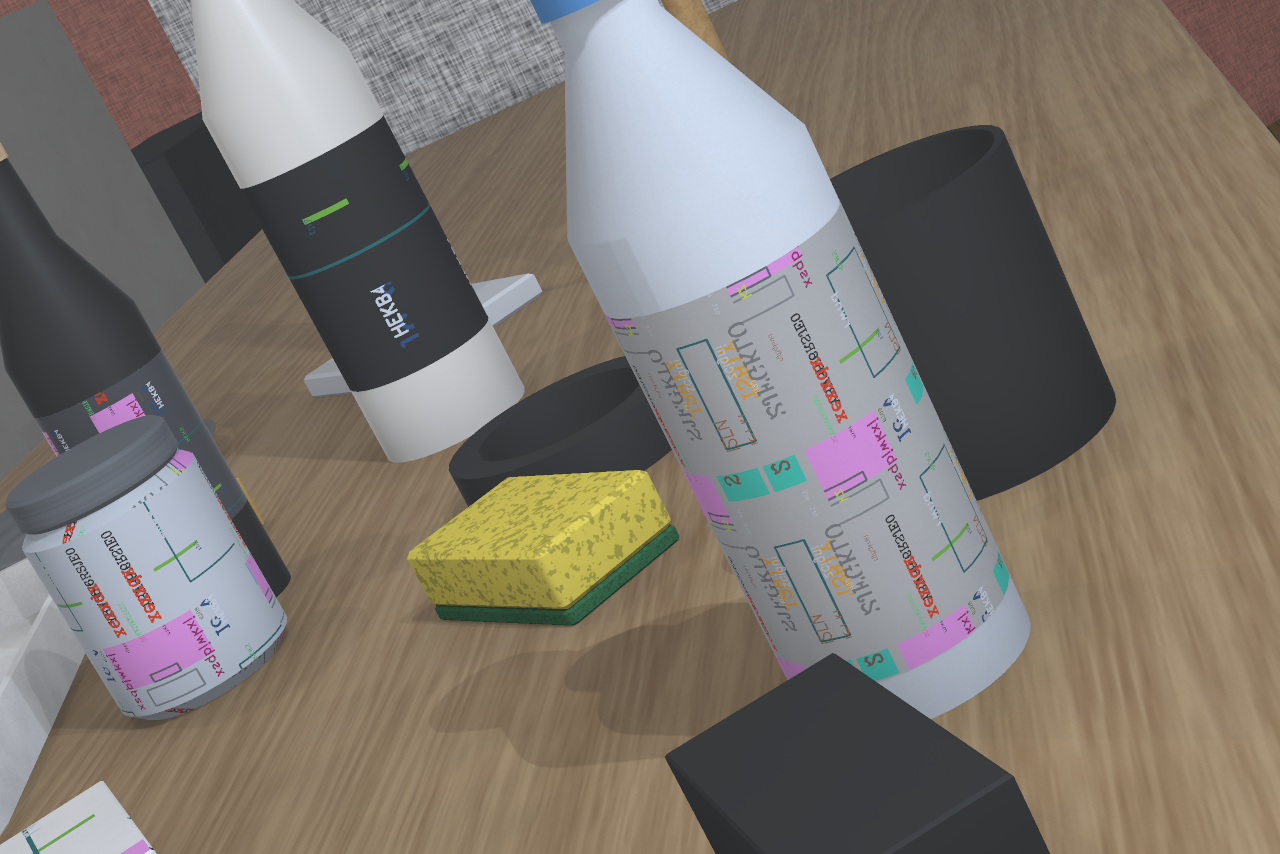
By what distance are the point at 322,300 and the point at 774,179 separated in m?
0.508

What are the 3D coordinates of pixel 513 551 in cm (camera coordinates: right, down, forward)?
(-4.3, 4.2, 69.5)

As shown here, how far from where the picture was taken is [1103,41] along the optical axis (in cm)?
112.0

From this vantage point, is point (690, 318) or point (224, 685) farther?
point (224, 685)

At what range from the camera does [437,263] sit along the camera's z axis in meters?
0.966

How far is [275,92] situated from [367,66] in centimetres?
116.2

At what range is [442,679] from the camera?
2.303 feet

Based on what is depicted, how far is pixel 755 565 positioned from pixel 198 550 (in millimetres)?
331

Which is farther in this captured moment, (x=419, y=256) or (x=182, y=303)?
(x=182, y=303)

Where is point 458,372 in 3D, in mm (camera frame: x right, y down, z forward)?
(-86, -26, 969)

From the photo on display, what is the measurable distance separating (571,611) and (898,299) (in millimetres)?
162

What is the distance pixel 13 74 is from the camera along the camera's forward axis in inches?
77.22

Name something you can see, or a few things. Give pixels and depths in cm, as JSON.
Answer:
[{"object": "sponge", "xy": [544, 548], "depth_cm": 68.5}]

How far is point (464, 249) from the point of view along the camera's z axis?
1.439 meters

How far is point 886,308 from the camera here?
0.515m

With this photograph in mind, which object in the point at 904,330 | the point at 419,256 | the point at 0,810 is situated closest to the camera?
the point at 904,330

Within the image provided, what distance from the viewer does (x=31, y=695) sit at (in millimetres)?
853

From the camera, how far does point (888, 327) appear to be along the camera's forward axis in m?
0.510
